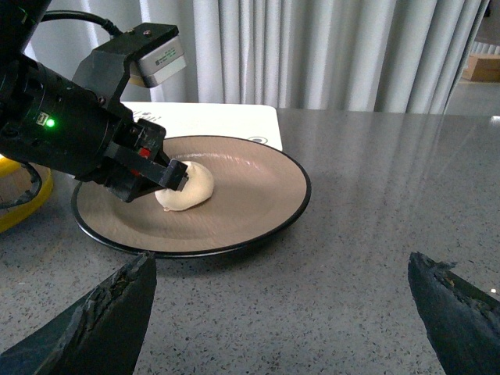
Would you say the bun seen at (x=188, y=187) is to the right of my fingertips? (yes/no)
no
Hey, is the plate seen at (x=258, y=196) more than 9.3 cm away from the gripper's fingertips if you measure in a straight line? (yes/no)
yes
